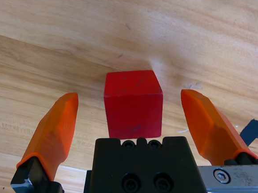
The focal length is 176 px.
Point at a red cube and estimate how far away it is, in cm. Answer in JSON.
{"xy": [133, 103], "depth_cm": 11.4}
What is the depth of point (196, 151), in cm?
19.7
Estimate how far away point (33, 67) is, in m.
0.149
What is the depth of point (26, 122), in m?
0.177
